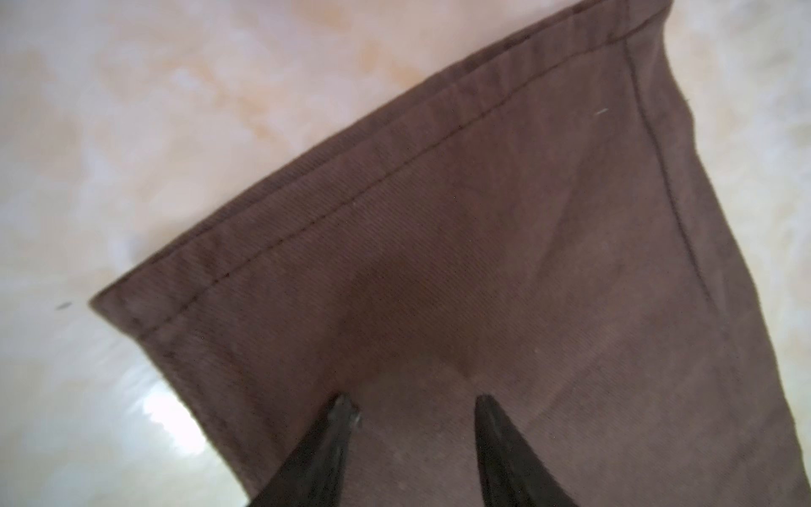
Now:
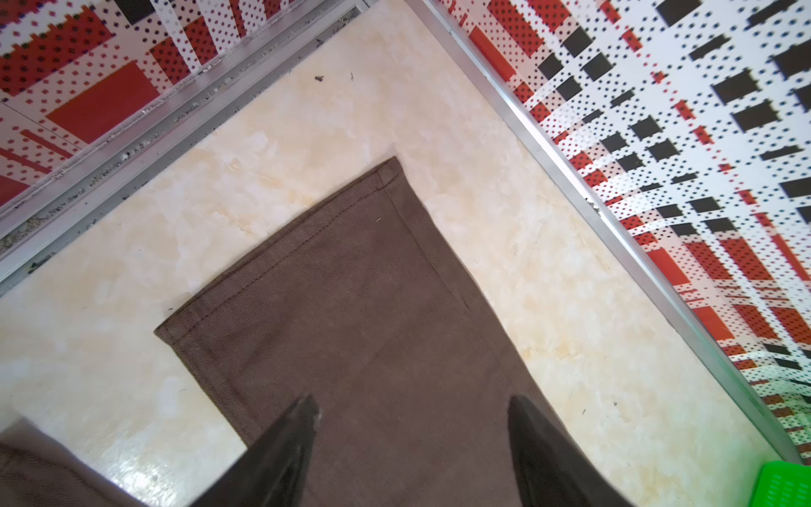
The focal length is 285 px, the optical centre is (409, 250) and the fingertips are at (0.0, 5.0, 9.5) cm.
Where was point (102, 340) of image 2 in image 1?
out of view
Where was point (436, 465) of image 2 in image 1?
out of view
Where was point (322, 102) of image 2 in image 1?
out of view
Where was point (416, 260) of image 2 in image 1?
[657, 215]
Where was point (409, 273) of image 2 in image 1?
[640, 242]
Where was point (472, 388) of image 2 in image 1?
[706, 479]
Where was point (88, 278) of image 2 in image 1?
out of view
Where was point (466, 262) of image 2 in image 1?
[739, 237]
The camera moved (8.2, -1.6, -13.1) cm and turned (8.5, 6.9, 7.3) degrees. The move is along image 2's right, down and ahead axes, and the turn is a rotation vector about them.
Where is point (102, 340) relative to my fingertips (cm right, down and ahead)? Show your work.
In image 1: out of view, so can't triangulate
Depth: about 18.9 cm
Right of the camera: about -20.5 cm
Down from the camera: about 5.6 cm
From the fingertips = (right, down, depth) - fingertips = (-20.5, 5.6, 18.9) - (0.0, 5.0, 9.5) = (-20.5, 0.6, 9.4) cm
Between the fingers? no
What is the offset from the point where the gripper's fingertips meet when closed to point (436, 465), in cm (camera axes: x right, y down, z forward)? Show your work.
In image 1: out of view, so can't triangulate
Depth: about 25.0 cm
Right of the camera: about 2.4 cm
Down from the camera: about 17.7 cm
From the fingertips = (right, down, depth) - fingertips = (2.4, 17.7, 25.0) - (0.0, 5.0, 9.5) = (2.4, 12.7, 15.5) cm
Between the fingers? no
